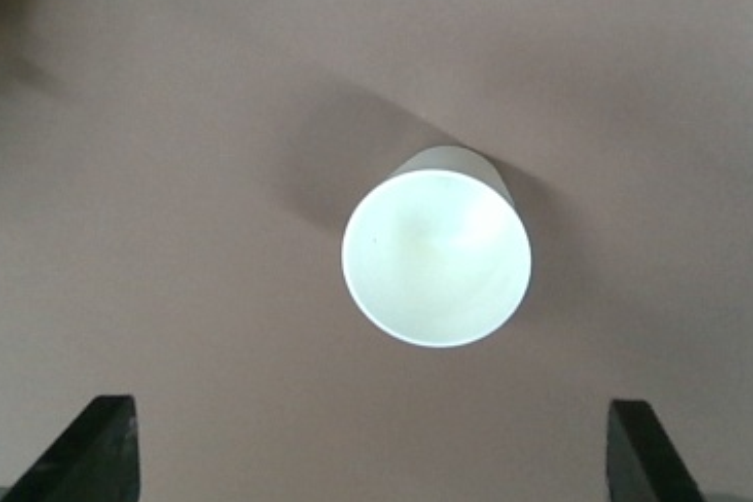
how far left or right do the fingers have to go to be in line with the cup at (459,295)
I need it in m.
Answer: Approximately 0.026 m to the right.
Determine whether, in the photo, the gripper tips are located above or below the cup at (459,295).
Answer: In the photo, the gripper tips are below the cup at (459,295).
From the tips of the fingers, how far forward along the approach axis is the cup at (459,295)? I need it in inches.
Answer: The cup at (459,295): 6.8 in.
